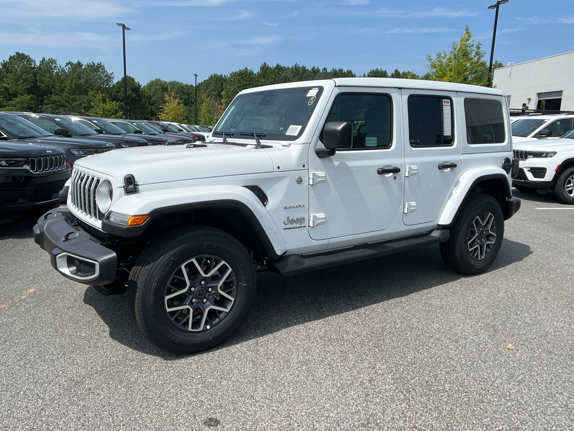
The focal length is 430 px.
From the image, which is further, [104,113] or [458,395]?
[104,113]

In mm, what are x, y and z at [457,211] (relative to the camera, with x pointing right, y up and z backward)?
(1736, 46, -4332)

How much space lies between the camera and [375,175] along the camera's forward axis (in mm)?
3752

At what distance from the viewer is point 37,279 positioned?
4434 mm

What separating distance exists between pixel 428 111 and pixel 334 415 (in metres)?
2.97

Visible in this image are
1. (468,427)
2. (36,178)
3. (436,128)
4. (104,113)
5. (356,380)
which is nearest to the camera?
(468,427)

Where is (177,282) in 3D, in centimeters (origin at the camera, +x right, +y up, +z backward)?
(-78, -48, -303)

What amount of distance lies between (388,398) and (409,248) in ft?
5.72

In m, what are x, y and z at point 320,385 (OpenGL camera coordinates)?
(0.22, -1.09, -2.72)

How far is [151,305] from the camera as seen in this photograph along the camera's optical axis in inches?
111

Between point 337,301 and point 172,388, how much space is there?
183 centimetres

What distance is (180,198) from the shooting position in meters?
2.77

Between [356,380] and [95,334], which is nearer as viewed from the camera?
[356,380]

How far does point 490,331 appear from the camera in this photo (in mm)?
3461

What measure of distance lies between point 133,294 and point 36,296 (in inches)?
71.0

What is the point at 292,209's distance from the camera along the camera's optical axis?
10.9ft

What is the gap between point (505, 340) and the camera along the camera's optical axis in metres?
3.32

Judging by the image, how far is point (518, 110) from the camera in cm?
1850

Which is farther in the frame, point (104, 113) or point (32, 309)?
point (104, 113)

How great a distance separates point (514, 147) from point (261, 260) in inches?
342

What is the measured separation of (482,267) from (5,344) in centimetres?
456

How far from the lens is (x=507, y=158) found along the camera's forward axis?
4.86m

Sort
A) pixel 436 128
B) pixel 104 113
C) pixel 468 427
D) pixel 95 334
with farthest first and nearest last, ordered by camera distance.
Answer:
pixel 104 113 → pixel 436 128 → pixel 95 334 → pixel 468 427
